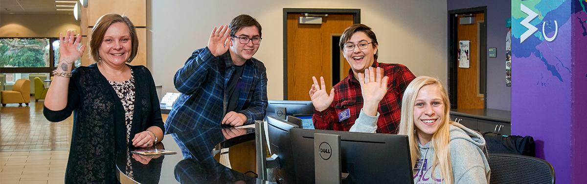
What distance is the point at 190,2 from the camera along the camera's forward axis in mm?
7148

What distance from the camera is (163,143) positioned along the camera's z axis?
9.39 feet

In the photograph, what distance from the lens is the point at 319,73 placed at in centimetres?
755

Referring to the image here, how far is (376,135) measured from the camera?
1.78 metres

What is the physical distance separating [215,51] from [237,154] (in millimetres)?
595

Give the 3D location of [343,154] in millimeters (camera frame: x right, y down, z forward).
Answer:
(161, 202, 1851)

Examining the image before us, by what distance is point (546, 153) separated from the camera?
3.87 meters

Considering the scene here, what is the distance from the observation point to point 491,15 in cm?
688

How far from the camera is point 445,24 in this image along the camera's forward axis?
25.1 ft

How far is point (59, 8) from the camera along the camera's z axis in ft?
56.1

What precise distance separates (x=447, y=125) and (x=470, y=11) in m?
5.43

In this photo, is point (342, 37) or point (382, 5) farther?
point (382, 5)

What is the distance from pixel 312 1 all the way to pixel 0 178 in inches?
166

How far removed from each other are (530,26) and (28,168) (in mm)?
5963

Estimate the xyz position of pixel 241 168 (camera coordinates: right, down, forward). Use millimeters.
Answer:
(-299, 439, 3297)

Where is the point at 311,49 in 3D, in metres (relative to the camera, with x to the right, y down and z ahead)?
(0.23, -0.55, 7.49)

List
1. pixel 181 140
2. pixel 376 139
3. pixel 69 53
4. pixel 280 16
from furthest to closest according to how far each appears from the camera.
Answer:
pixel 280 16 > pixel 181 140 > pixel 69 53 > pixel 376 139

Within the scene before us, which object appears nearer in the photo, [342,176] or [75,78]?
[342,176]

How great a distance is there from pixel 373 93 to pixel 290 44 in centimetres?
517

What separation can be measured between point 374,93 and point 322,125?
0.62m

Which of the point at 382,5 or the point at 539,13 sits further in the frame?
the point at 382,5

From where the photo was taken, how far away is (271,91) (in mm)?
7367

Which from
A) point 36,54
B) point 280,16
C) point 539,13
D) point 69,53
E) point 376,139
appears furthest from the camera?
point 36,54
